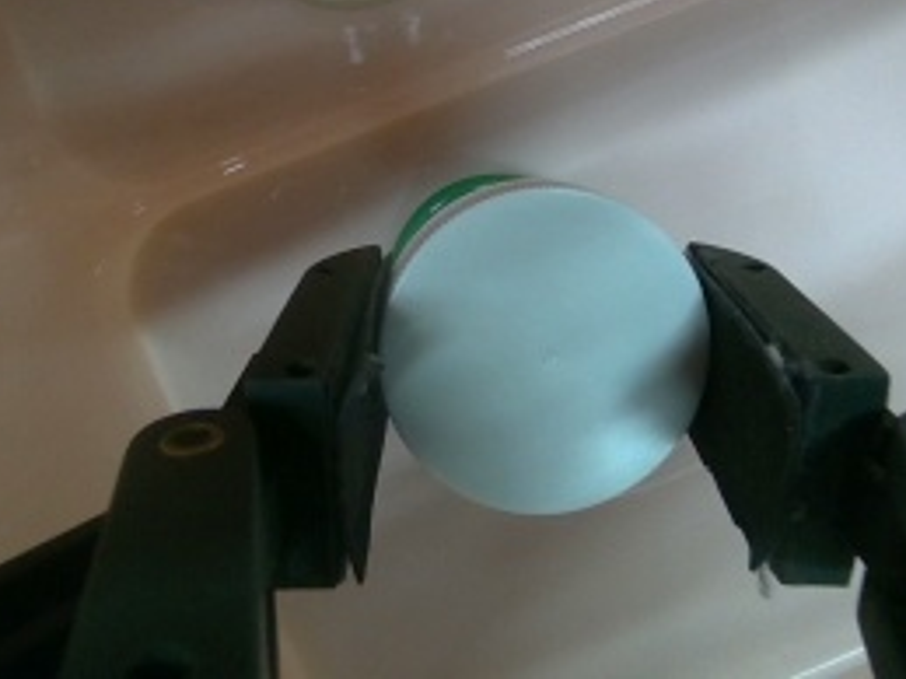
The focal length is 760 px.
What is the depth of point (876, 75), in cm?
15.1
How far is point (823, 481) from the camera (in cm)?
7.5
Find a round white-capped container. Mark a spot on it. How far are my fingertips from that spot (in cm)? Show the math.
Where the fingertips would meet: pixel (526, 309), depth ≈ 11.4 cm
Round white-capped container: pixel (536, 348), depth ≈ 9.1 cm
Forward = object depth - fingertip depth = 9.1 - 11.4 = -2.3 cm
Right of the fingertips ≈ -0.1 cm
Down from the fingertips ≈ 0.3 cm
Distance = √(forward² + right² + down²) = √((-2.3)² + (-0.1)² + 0.3²) = 2.3 cm
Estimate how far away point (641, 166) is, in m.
0.149
